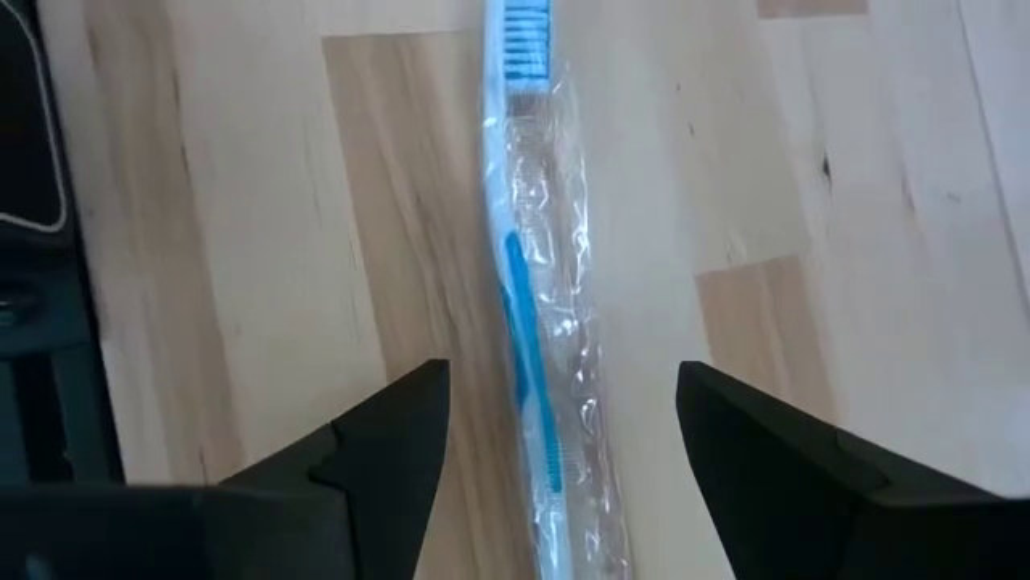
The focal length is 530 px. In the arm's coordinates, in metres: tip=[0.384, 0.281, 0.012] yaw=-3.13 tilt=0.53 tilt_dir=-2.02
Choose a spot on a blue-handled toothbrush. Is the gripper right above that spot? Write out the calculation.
Blue-handled toothbrush: at (523, 306)
Going straight down, the gripper lands at: (545, 378)
Offset right in the picture ≈ -0.005 m
Offset up in the picture ≈ 0.016 m
Picture right, in the arm's axes = (cos(yaw), sin(yaw)) = (cos(-3.13), sin(-3.13)) = (-1.000, -0.012)
Picture up, in the arm's axes = (-sin(yaw), cos(yaw)) = (0.012, -1.000)
Move = offset right × picture right + offset up × picture up = -0.005 × (-1.000, -0.012) + 0.016 × (0.012, -1.000) = (0.005, -0.016) m
Goal = tip + move = (0.384, 0.281) + (0.005, -0.016) = (0.389, 0.265) m
Length of the move = √(0.005² + (-0.016)²) = 0.017 m
Lined up (within 0.02 m)? 0.017 < 0.02, so yes
